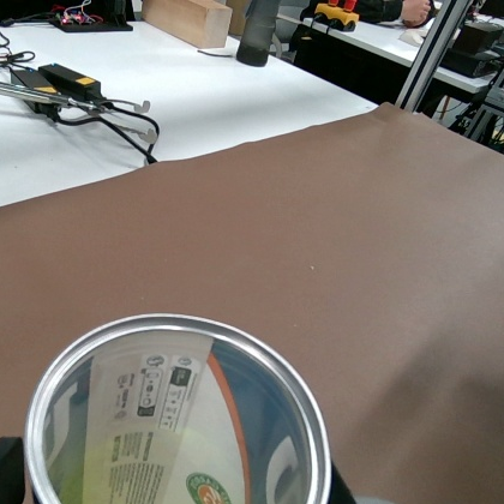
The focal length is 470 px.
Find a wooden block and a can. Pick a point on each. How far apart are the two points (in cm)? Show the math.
Wooden block: at (199, 23), depth ≈ 112.9 cm
Can: at (178, 459), depth ≈ 18.5 cm
Offset in the image plane ≈ 72.6 cm
Depth offset = 112.9 − 18.5 = 94.4 cm
Straight-line distance = √(offset in the image plane² + depth offset²) = √(72.6² + 94.4²) = 119.1 cm
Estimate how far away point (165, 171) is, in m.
0.632
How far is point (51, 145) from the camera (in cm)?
64.3
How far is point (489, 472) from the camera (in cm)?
36.8
